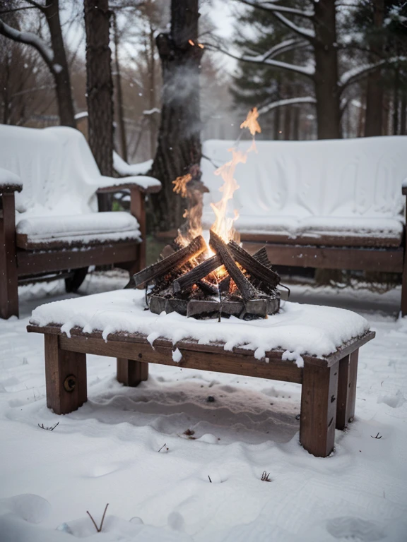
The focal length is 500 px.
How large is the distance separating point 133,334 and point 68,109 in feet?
19.2

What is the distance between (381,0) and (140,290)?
4.26 metres

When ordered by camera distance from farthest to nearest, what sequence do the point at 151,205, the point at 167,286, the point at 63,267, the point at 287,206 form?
the point at 151,205 > the point at 287,206 > the point at 63,267 > the point at 167,286

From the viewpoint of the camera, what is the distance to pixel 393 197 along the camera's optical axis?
4.03 metres

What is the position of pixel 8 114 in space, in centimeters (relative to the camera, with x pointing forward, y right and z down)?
(713, -276, -222)

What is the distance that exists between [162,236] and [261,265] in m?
2.13

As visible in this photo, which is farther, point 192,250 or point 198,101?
point 198,101

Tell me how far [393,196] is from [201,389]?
2577 millimetres

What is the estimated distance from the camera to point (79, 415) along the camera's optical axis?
1953 millimetres

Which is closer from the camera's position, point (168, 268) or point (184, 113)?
point (168, 268)

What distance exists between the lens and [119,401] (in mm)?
2100

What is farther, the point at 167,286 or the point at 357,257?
the point at 357,257

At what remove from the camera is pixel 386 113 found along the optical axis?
12367 millimetres

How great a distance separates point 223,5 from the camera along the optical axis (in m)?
6.33

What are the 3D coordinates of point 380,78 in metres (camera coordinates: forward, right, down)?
(7.16, 2.52, -2.74)

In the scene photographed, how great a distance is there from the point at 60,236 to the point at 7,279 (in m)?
0.45

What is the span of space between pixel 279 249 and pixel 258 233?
0.67 feet

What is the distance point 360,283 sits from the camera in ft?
17.6

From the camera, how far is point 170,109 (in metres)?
5.00

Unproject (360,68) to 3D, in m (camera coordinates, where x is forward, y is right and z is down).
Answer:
(7.59, 2.36, -3.06)

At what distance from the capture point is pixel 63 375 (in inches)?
76.4

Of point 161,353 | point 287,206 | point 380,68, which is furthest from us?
point 380,68

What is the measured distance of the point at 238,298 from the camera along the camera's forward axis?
1.89 meters
